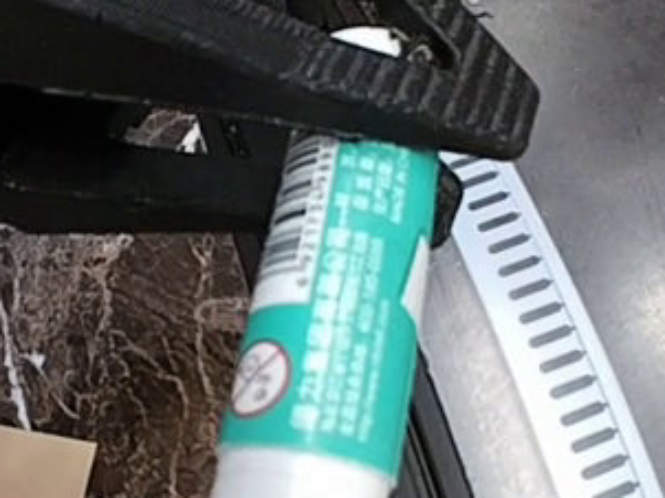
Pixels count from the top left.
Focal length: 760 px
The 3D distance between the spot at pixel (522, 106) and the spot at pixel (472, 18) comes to 1.5 cm.
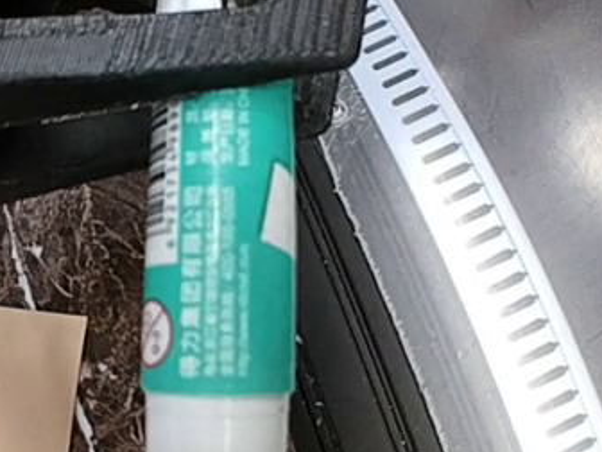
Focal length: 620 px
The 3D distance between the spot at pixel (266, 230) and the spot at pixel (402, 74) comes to 22.5 cm.
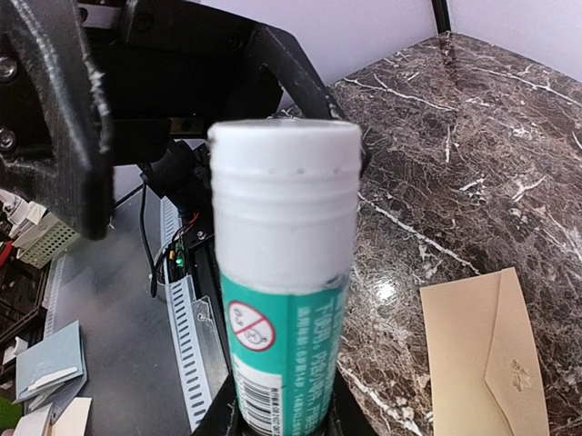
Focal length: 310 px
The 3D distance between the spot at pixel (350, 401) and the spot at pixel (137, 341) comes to 42.9 cm.
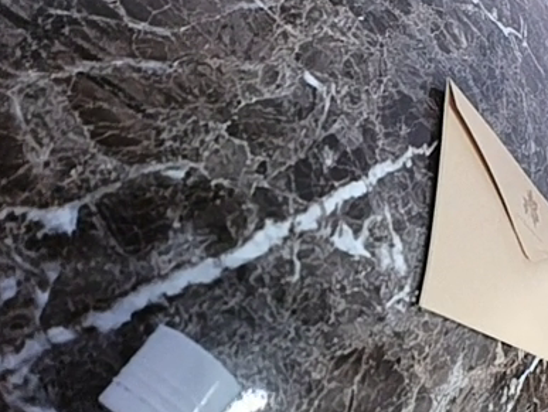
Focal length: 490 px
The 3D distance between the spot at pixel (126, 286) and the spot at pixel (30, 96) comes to 4.9 cm.
